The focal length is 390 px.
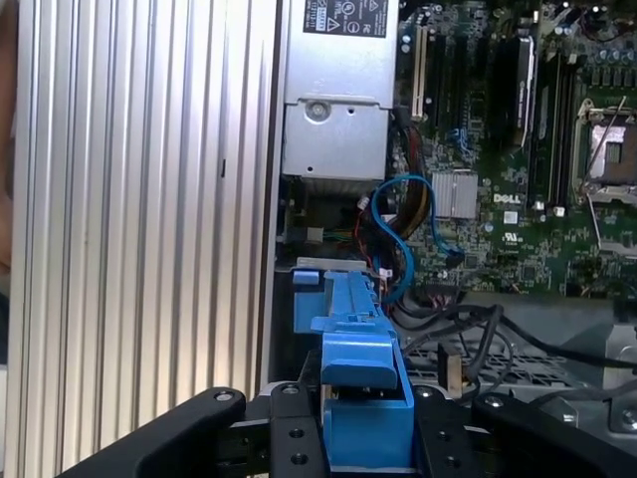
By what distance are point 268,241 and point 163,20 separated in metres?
0.31

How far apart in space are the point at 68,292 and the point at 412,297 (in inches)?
14.23

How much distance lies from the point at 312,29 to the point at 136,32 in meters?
0.27

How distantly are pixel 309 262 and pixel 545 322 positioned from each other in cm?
28.5

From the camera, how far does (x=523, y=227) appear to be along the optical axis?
380 mm

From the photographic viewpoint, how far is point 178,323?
412mm

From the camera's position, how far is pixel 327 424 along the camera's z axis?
102mm

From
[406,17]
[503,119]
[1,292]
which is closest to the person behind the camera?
[503,119]

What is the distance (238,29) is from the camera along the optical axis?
40.4cm

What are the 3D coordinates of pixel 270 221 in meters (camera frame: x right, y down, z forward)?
(-0.029, -0.013, 0.236)

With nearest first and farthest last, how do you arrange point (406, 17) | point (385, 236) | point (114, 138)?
point (385, 236), point (406, 17), point (114, 138)

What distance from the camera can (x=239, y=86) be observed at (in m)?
0.41

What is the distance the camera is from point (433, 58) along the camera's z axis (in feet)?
1.22

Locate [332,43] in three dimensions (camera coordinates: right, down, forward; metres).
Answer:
(0.008, -0.120, 0.235)

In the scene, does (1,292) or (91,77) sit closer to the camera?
(91,77)

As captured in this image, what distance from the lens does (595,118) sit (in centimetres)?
37.0

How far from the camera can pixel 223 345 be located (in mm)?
413

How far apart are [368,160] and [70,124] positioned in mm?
346

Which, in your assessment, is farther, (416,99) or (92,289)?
(92,289)

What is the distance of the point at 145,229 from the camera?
16.08 inches

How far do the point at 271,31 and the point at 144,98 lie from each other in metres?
0.15

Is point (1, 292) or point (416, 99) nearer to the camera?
point (416, 99)

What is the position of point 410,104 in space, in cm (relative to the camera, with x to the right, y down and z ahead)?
(8.6, -13.3, 37.2)
